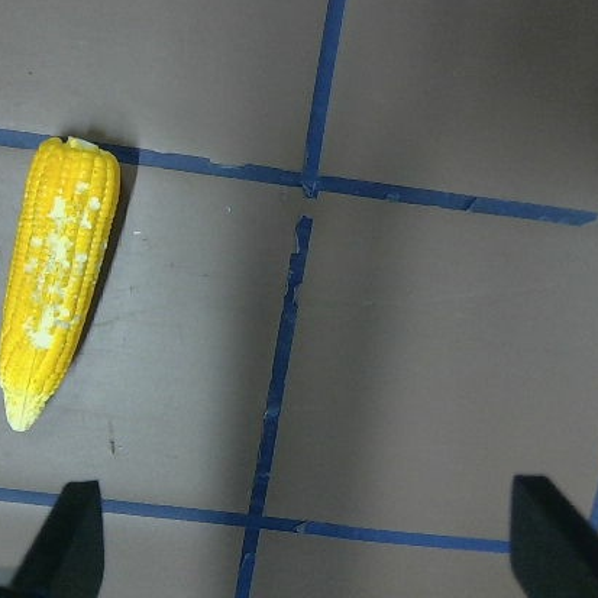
To aim at the corn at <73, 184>, where should the TCP go, across and up or down? Round it. Say it as you would aloud.

eleven centimetres left, then seven centimetres up

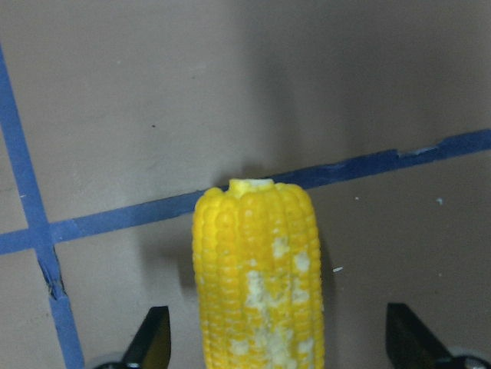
To aim at the corn, where should the TCP go, across and up or down? Round it. Say it as you would aloud.

one centimetre left, then four centimetres up

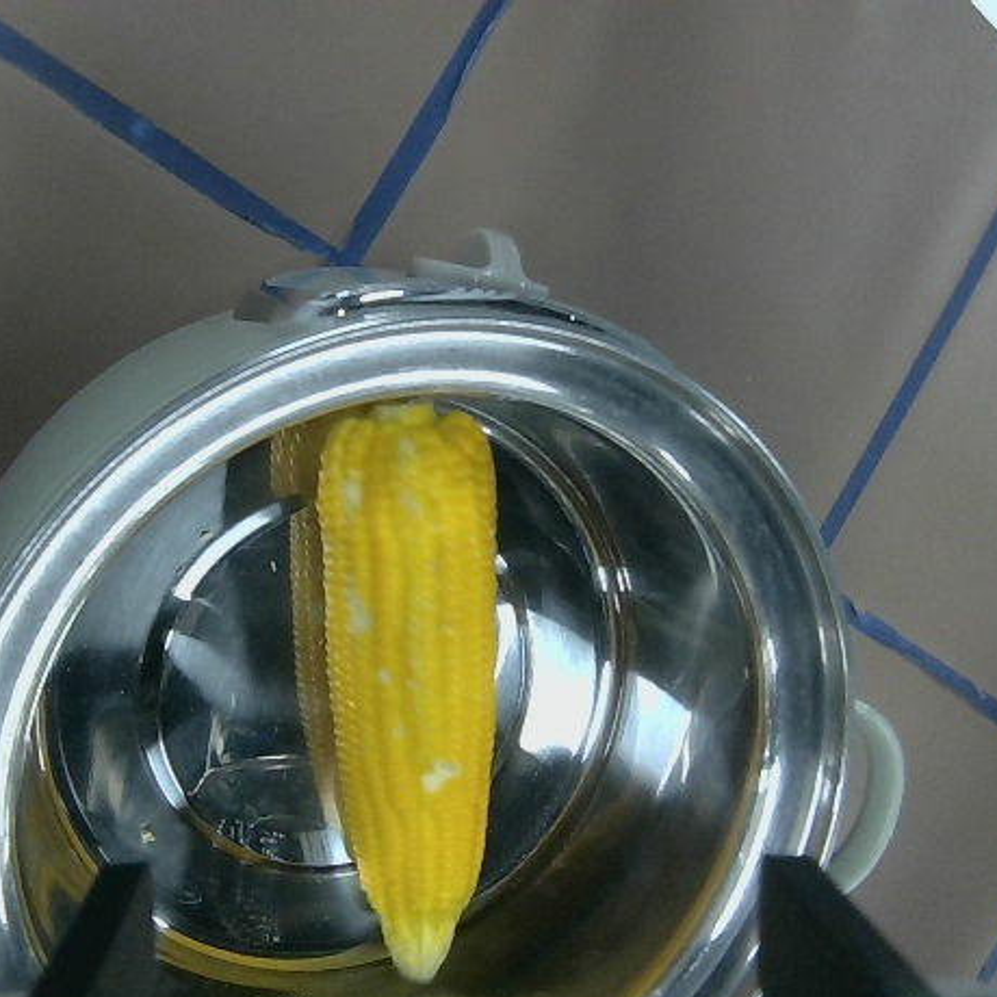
To aim at the corn at <404, 497>, where should the TCP go, across and up or down? Round it. Say it as you would aloud.

zero centimetres left, then five centimetres up

